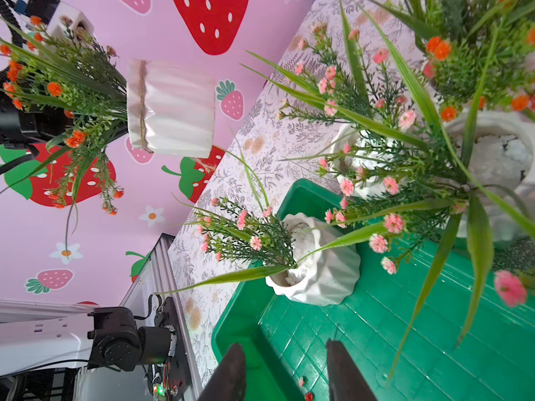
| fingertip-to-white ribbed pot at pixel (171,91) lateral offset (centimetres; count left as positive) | 10 |
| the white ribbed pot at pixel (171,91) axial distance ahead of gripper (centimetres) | 17 |
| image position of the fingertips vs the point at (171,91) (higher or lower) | lower |
